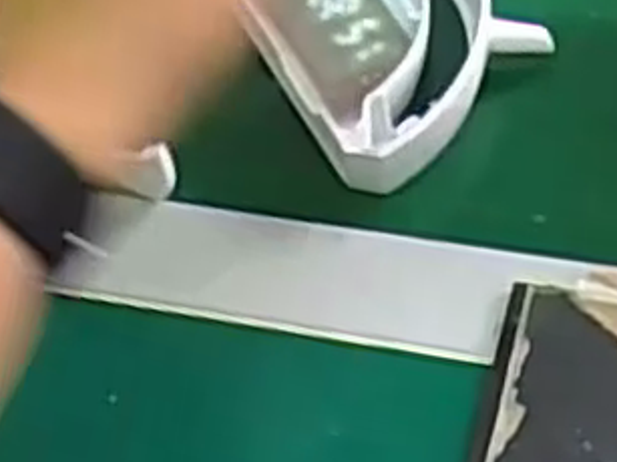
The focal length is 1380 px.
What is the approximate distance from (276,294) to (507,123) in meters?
0.134

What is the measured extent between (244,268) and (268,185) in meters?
0.085

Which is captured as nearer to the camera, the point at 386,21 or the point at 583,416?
the point at 583,416

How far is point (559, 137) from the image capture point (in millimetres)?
495

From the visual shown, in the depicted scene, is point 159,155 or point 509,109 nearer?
point 159,155

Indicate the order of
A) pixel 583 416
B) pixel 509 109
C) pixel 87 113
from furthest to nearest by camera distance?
pixel 509 109
pixel 583 416
pixel 87 113

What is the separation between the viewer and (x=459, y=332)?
0.414 m

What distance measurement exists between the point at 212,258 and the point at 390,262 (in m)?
0.055

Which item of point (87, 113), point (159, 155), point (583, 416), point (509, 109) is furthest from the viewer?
point (509, 109)

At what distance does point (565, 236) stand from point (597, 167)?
0.091 ft

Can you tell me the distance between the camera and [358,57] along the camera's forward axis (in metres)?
0.495

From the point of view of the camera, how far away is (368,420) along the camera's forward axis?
402 millimetres

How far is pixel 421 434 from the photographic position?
402 mm

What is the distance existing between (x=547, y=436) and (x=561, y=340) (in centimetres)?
3.2

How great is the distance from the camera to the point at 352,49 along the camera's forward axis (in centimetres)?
49.7

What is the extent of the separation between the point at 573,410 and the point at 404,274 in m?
0.066

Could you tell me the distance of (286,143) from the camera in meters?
0.499

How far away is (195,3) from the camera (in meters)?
0.353

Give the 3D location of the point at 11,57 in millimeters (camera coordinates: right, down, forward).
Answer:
(-73, -43, 348)

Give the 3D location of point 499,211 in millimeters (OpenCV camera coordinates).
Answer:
(69, -7, 494)

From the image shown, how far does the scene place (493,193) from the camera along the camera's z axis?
0.495m

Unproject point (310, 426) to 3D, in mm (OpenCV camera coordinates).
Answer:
(1, 56, 399)

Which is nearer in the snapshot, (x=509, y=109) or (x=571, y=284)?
(x=571, y=284)
